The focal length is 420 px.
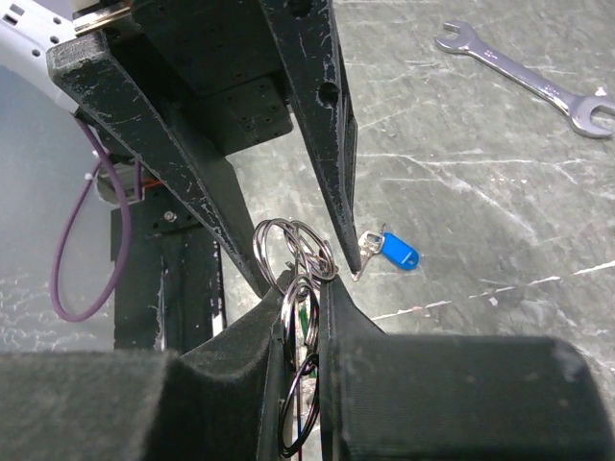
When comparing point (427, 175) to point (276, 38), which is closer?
point (276, 38)

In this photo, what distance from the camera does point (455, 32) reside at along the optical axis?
0.490m

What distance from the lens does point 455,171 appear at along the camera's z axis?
42.7 centimetres

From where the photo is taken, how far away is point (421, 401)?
0.101 ft

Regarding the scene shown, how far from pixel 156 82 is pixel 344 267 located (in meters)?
0.289

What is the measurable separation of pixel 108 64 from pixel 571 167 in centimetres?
42.2

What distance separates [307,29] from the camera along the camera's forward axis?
0.132m

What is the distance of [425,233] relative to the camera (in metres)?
0.409

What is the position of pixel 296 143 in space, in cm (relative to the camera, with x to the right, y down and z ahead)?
(-1.2, -10.1, 48.4)

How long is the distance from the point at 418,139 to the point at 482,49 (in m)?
0.139

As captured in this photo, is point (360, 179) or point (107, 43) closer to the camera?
point (107, 43)

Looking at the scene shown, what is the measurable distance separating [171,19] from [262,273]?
99 millimetres

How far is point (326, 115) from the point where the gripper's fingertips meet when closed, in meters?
0.060

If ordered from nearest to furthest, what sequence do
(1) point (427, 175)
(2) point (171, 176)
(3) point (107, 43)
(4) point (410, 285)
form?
1. (3) point (107, 43)
2. (2) point (171, 176)
3. (4) point (410, 285)
4. (1) point (427, 175)

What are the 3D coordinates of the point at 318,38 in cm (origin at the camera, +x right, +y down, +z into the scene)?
(0.4, -6.2, 13.5)

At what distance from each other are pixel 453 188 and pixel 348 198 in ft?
0.922

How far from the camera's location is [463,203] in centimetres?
41.2

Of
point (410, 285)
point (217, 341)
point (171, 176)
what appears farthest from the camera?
point (410, 285)

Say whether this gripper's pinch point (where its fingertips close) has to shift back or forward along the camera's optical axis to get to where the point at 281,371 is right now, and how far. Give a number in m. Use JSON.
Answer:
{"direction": "back", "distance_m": 0.052}

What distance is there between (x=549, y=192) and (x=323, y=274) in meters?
0.358

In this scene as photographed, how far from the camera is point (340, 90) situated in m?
0.151

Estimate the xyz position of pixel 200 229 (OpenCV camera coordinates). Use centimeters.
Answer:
(-11.8, -0.2, 46.8)

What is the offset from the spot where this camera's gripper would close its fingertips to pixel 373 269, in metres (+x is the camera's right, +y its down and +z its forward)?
(0.063, 0.020, 0.258)

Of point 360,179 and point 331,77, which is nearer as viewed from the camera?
point 331,77

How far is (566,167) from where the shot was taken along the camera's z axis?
40.1cm

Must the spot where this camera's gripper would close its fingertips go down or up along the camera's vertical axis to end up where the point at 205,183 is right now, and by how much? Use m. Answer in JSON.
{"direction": "up", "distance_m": 0.036}

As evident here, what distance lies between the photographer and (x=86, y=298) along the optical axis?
1.529ft
